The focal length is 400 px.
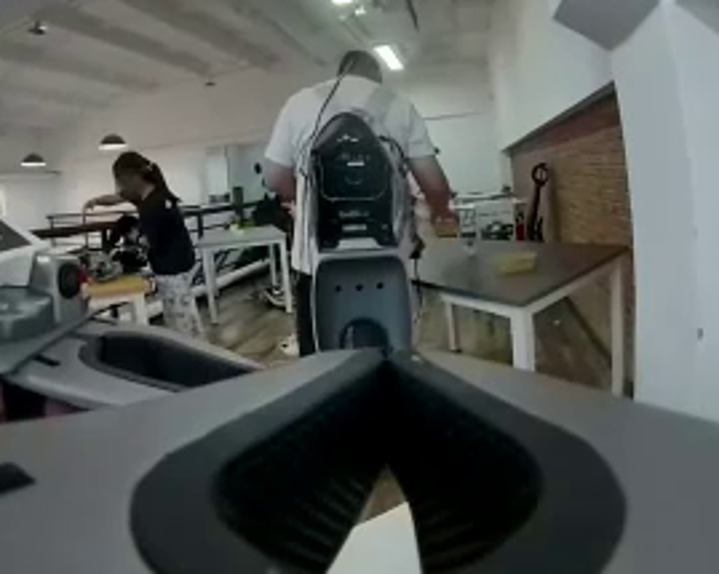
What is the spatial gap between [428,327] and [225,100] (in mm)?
3773

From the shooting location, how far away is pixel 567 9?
2.793 feet

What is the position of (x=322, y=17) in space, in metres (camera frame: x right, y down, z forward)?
(-0.482, -3.035, 3.903)

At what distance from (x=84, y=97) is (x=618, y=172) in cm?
609.1

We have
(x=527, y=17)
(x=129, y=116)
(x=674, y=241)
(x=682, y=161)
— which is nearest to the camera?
(x=682, y=161)

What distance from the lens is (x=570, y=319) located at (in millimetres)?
2683

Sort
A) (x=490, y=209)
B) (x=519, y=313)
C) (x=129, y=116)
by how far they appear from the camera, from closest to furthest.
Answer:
(x=519, y=313), (x=490, y=209), (x=129, y=116)

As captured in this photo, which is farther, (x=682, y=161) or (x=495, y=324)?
(x=495, y=324)

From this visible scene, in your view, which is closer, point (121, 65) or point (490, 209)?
point (490, 209)

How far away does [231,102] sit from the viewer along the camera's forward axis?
463.3 cm

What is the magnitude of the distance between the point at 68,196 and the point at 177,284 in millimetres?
4151

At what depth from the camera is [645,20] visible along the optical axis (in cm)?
66.8

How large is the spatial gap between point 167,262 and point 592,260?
7.441 feet

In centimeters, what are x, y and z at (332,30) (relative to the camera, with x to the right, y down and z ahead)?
(-37.4, -308.0, 423.3)

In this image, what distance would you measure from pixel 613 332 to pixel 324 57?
4.39 meters

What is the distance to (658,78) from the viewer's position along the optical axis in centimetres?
69.8

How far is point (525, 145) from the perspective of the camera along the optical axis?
3536mm

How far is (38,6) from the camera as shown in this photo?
4.432 ft

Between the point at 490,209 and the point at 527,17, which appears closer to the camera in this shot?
the point at 527,17

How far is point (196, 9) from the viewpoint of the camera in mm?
3418

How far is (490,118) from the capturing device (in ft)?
13.85

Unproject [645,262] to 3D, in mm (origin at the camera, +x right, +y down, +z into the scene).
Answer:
(807, -23, 1016)

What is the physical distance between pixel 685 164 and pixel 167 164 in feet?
18.39
